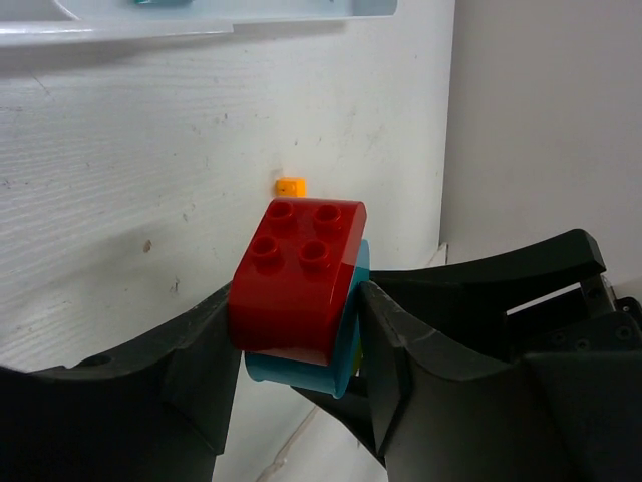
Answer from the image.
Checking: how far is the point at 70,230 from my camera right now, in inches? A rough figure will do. Looks like 6in.
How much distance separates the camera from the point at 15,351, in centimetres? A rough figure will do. Estimated at 13cm.
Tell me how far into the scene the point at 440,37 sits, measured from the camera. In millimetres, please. It's 526mm away.
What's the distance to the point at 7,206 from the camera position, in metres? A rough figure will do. I'd say 0.13m.
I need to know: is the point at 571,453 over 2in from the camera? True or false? False.
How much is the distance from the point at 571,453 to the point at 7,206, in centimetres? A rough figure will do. Roughly 16cm.
